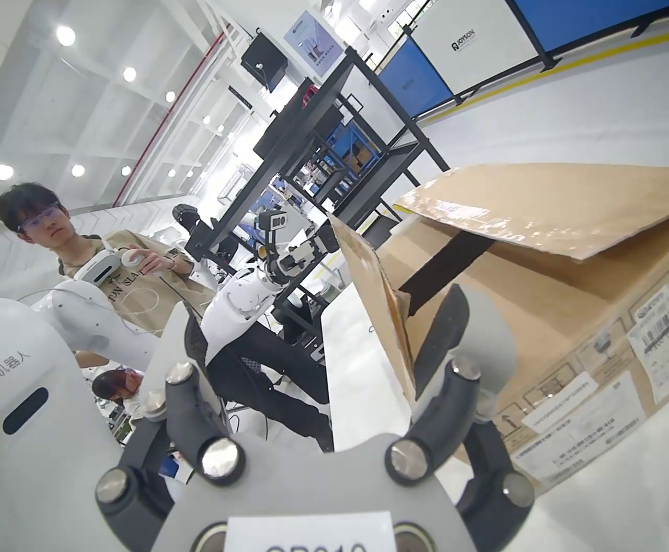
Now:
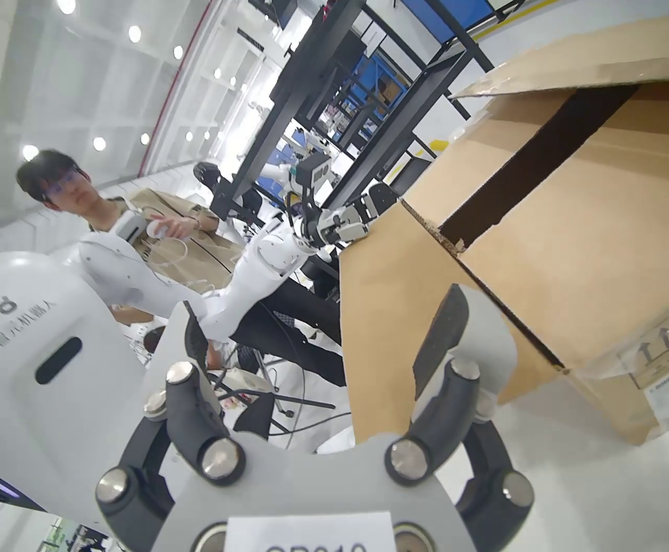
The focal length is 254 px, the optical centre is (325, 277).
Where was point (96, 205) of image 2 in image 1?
[71, 241]
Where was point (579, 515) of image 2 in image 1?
out of view
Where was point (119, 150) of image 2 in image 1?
[98, 178]
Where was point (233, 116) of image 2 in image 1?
[217, 159]
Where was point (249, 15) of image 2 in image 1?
[240, 73]
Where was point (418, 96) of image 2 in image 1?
[383, 172]
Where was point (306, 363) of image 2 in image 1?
[270, 411]
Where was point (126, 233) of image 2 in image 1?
[97, 271]
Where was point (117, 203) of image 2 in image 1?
[93, 241]
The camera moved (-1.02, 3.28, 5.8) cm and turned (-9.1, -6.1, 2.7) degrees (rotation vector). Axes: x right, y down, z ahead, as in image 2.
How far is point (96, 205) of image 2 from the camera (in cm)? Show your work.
Same point in image 1: (71, 241)
Lens distortion: too large to triangulate
Depth ≈ 85.7 cm
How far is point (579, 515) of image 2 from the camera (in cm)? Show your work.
Same point in image 1: out of view, so can't triangulate
Depth ≈ 17.0 cm
